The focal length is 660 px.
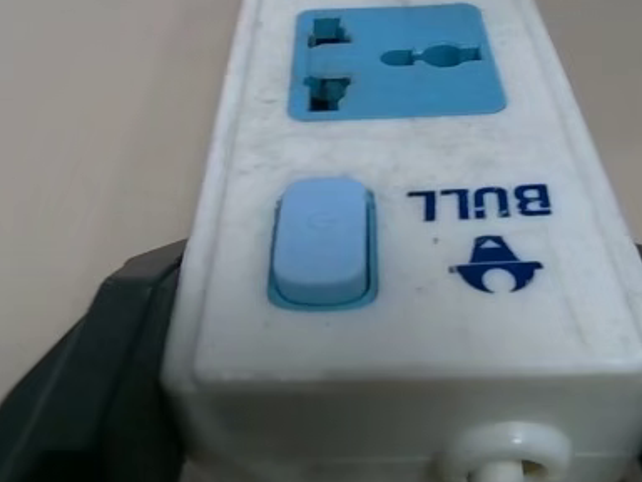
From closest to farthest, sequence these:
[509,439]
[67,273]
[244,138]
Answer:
[509,439] → [244,138] → [67,273]

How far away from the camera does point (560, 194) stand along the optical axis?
0.08 metres

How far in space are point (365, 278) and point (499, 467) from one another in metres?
0.03

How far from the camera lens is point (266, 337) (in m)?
0.07

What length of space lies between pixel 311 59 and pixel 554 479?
0.07 m

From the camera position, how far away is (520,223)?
0.08 m

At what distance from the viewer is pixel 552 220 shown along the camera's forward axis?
7.7cm

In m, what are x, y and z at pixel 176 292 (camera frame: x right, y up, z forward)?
(-0.017, -0.006, 0.079)

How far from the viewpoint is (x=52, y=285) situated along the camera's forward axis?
0.12 metres

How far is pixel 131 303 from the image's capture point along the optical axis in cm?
7.3

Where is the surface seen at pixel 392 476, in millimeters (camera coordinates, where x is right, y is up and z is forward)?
(9, -29, 81)

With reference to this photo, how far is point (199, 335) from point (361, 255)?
0.02 m

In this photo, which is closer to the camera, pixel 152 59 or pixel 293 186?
pixel 293 186

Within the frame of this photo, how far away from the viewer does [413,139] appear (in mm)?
89

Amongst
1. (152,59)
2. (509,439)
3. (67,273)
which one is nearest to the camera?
(509,439)

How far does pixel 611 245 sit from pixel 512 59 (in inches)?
1.56

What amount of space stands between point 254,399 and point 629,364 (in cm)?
3.8

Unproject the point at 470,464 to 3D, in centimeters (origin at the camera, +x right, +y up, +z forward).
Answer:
(1.7, -2.5, 7.4)

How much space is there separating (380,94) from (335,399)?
0.05 m

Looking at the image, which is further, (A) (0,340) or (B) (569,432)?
(A) (0,340)

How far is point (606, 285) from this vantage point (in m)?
0.07

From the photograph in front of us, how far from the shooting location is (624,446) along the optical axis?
7.5 cm
